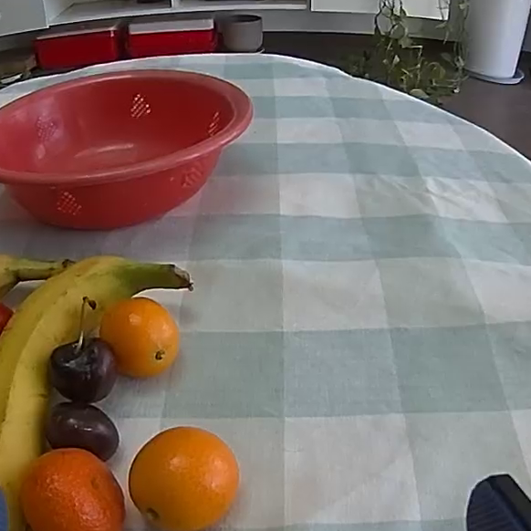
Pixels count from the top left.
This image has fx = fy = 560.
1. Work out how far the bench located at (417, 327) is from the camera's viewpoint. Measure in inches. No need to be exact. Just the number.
11
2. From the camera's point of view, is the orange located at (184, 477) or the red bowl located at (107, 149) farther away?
red bowl
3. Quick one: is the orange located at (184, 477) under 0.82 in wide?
No.
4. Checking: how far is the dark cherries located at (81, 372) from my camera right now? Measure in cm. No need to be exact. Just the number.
22
